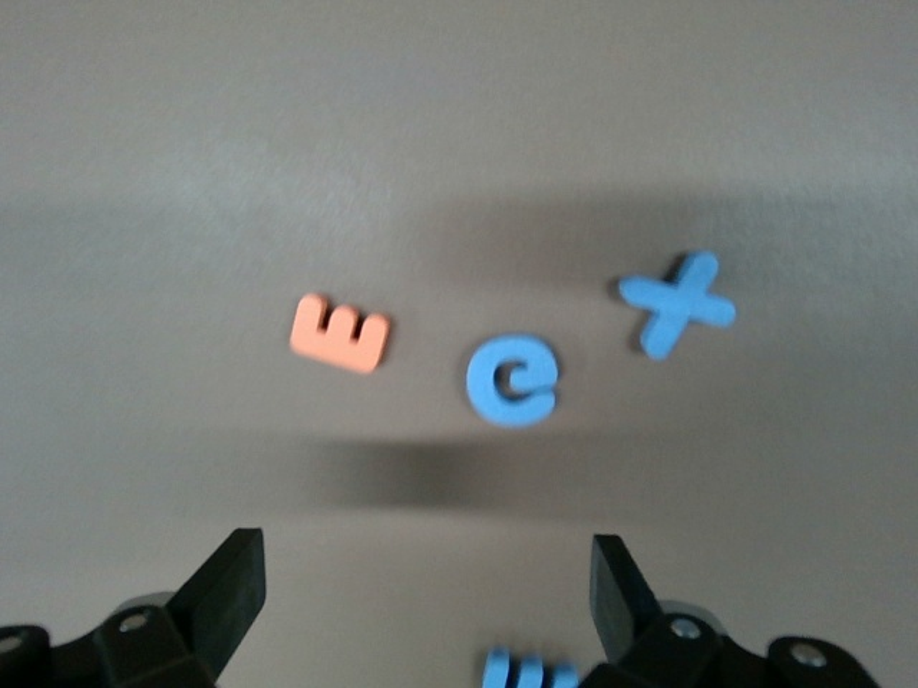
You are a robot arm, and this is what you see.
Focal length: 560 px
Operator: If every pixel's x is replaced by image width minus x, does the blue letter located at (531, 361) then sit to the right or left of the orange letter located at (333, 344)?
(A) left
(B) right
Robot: A
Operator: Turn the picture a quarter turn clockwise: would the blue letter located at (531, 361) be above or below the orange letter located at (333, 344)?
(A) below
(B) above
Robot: A
